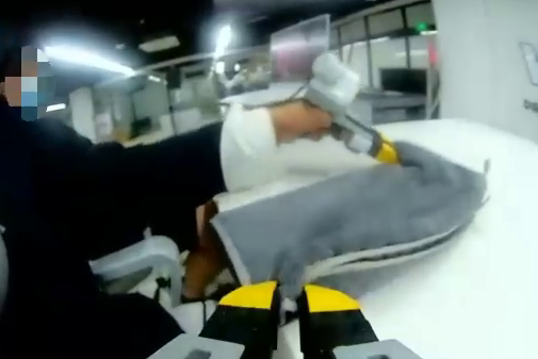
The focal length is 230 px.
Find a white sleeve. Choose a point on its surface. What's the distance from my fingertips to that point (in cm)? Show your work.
Where the fingertips would meet: at (301, 273), depth ≈ 12.8 cm
White sleeve: at (250, 165), depth ≈ 35.3 cm
Forward = object depth − fingertip depth = 35.3 − 12.8 = 22.5 cm
Right of the fingertips ≈ -6.0 cm
Down from the fingertips ≈ -8.0 cm
Straight-line distance = √(forward² + right² + down²) = √(22.5² + (-6.0)² + (-8.0)²) = 24.6 cm
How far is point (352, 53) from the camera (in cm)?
403.5
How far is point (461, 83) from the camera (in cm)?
200.4
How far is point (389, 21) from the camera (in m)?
3.000
